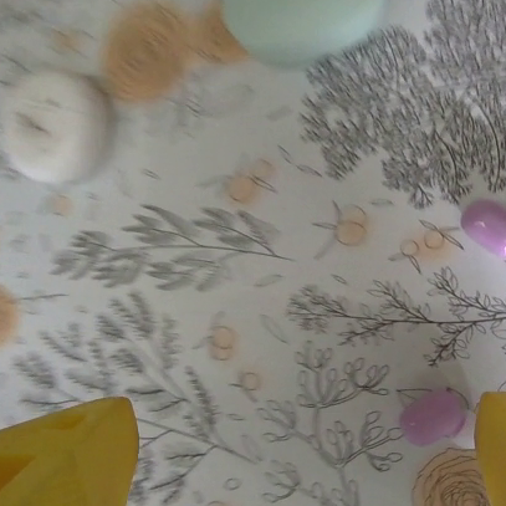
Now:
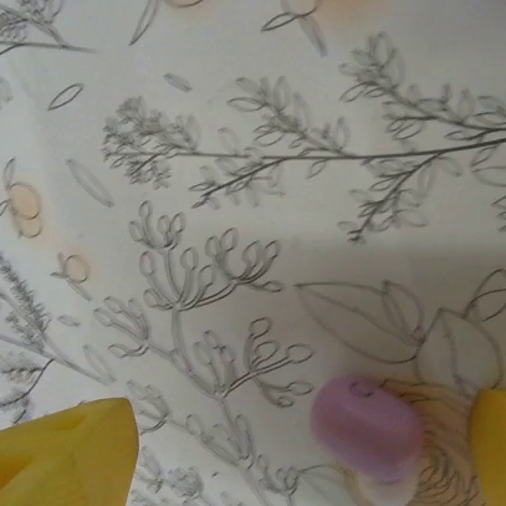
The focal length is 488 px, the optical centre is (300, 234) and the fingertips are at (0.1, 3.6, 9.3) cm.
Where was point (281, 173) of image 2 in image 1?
[393, 328]
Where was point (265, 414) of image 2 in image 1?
[370, 478]
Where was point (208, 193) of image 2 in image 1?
[349, 337]
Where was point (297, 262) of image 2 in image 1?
[398, 377]
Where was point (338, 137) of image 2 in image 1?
[425, 312]
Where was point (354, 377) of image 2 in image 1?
[428, 448]
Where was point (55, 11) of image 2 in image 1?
[272, 238]
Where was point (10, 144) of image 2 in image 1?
[222, 303]
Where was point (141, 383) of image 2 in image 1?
[282, 461]
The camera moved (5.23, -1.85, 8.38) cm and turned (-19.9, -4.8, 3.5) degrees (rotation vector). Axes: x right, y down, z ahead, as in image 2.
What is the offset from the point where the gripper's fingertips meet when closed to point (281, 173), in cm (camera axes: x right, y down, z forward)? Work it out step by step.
In image 1: (393, 328)
Lens distortion: small
Without the rotation = (393, 328) rotated by (19.9, 4.8, -3.5) degrees = (437, 150)
Disparity in x = 437 - 281 = 156 px
Pixels from centre = 437 - 300 = 137 px
Depth = (focal length * move right - pixels from centre * move ahead) / disparity = (488 * 5.23 - 137 * 8.38) / 156 = (2552.24 - 1148.06) / 156 = 1404.18 / 156 = 9.0 cm
Right of the camera = (x - centre x) * depth / focal length = (281 - 300) * 9.0 / 488 = -0.4 cm
Down from the camera = (y - centre y) * depth / focal length = (173 - 234) * 9.0 / 488 = -1.1 cm
From the fingertips = (right, down, depth) - fingertips = (-0.4, -1.1, 9.0) - (0.1, 3.6, 9.3) = (-0.5, -4.7, -0.3) cm
Between the fingers? no
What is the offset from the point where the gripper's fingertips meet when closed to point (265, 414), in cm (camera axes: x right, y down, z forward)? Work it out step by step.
In image 1: (370, 478)
Lens distortion: small
Without the rotation = (370, 478) rotated by (19.9, 4.8, -3.5) degrees = (412, 288)
Disparity in x = 412 - 265 = 147 px
Pixels from centre = 412 - 300 = 112 px
Depth = (focal length * move right - pixels from centre * move ahead) / disparity = (488 * 5.23 - 112 * 8.38) / 147 = (2552.24 - 938.56) / 147 = 1613.68 / 147 = 11.0 cm
Right of the camera = (x - centre x) * depth / focal length = (265 - 300) * 11.0 / 488 = -0.8 cm
Down from the camera = (y - centre y) * depth / focal length = (414 - 234) * 11.0 / 488 = 4.1 cm
From the fingertips = (right, down, depth) - fingertips = (-0.8, 4.1, 11.0) - (0.1, 3.6, 9.3) = (-0.9, 0.5, 1.7) cm
Between the fingers? maybe
